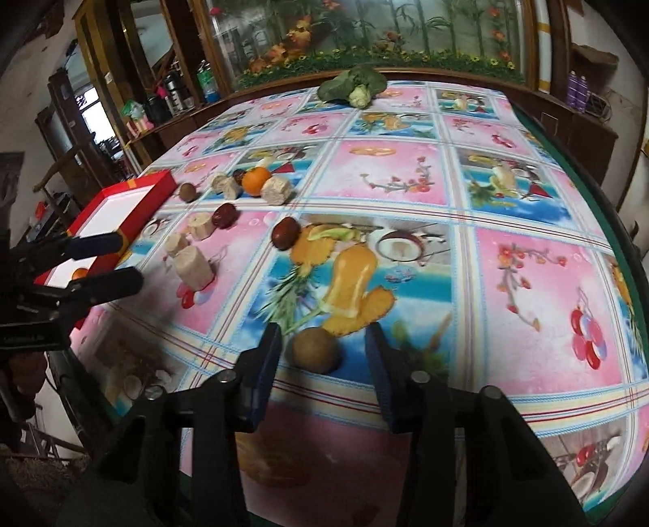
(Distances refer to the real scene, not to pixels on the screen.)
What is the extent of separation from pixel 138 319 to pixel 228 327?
99 millimetres

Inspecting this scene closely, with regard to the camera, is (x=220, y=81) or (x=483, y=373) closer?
(x=483, y=373)

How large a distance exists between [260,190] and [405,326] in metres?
0.185

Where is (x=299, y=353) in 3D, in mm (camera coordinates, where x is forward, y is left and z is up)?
(113, 11, -41)

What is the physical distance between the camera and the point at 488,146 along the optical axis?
246 mm

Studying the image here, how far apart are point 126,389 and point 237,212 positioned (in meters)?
0.191

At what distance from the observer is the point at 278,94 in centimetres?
56.7

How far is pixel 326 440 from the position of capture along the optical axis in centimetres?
9.6

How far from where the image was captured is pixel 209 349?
5.53 inches

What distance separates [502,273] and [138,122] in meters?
2.306

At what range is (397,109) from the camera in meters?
0.376

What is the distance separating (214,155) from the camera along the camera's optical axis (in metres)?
0.376

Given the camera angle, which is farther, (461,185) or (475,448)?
(461,185)

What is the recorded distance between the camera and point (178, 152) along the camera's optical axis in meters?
0.454

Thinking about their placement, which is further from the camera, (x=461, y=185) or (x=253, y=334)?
(x=461, y=185)

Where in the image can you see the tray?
[134, 203]

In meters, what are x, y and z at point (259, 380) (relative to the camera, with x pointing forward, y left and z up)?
(0.077, 0.021, -0.039)

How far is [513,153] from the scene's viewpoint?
0.230 m

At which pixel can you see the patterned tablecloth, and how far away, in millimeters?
(527, 284), 124 millimeters
